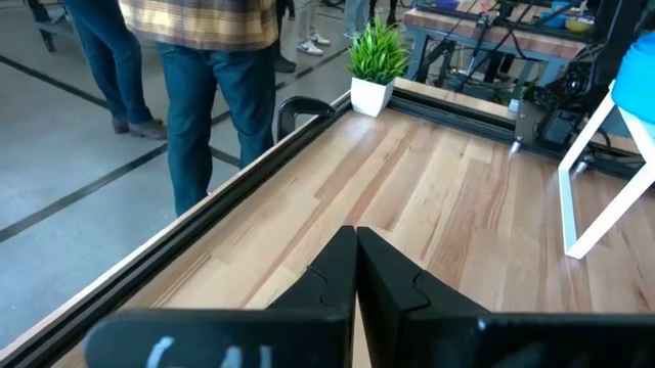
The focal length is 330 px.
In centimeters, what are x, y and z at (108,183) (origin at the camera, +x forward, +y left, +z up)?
(176.3, 118.5, 2.1)

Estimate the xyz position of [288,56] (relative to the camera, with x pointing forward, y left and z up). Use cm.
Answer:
(327.1, 41.4, 129.5)

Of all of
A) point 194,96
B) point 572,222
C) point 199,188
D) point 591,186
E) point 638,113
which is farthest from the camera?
point 199,188

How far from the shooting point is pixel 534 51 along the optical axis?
4.687 ft

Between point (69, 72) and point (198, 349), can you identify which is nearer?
point (198, 349)

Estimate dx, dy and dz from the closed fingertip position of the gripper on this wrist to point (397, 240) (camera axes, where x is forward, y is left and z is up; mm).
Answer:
(294, -72, -46)

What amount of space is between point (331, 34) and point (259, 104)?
3.56m

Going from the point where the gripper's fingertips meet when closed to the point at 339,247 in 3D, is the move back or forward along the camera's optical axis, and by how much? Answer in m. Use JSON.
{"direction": "back", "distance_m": 0.023}

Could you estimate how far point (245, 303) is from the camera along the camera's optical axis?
320mm

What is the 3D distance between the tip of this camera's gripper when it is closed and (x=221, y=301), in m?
0.26

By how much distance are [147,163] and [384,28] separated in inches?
70.07

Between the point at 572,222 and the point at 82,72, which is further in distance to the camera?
the point at 82,72

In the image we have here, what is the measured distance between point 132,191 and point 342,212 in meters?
1.67

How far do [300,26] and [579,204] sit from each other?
11.476 ft

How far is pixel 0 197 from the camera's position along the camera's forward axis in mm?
1612

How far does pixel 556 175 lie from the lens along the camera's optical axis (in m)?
0.55

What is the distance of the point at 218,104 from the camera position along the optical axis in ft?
8.33

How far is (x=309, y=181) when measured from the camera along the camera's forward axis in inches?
18.78

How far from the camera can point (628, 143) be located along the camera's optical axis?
640mm

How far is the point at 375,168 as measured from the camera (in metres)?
0.52

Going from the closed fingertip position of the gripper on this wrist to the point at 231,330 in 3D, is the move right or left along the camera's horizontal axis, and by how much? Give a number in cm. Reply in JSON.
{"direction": "left", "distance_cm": 2.0}

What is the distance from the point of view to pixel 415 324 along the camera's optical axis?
0.06m

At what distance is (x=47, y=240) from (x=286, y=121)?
1472mm

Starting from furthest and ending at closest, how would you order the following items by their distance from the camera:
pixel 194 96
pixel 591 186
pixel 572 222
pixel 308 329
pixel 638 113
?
pixel 194 96 → pixel 591 186 → pixel 572 222 → pixel 638 113 → pixel 308 329

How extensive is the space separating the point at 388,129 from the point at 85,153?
204.5cm

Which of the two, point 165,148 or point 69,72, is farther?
point 69,72

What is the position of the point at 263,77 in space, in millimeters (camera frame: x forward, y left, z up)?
(1075, 216, 359)
